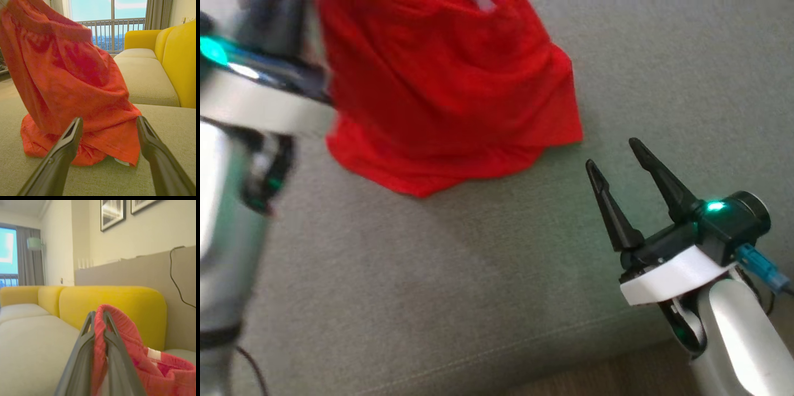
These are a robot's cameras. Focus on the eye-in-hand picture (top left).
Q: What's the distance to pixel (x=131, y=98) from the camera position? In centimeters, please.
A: 61 centimeters
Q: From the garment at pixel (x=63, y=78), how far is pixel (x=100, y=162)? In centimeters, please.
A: 15 centimeters
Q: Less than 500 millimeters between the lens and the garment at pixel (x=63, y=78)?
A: Yes
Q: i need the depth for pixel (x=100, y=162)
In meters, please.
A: 0.23 meters
